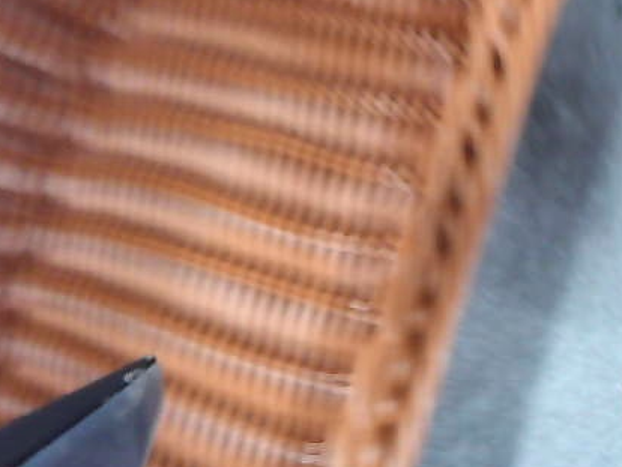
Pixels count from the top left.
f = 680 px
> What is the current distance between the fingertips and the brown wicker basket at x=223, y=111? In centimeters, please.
13.3 cm.
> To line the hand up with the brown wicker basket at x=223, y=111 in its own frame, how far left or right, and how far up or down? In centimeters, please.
6.2 cm left; 3.2 cm up.
